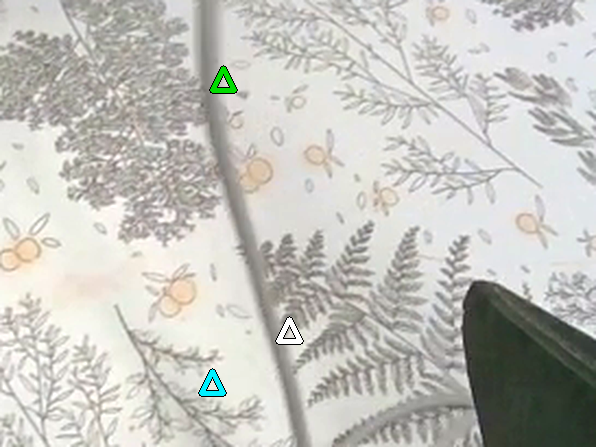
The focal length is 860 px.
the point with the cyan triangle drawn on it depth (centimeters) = 31
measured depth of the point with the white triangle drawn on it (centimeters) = 32
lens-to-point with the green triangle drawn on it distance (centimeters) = 36
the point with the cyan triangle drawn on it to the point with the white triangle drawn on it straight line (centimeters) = 3
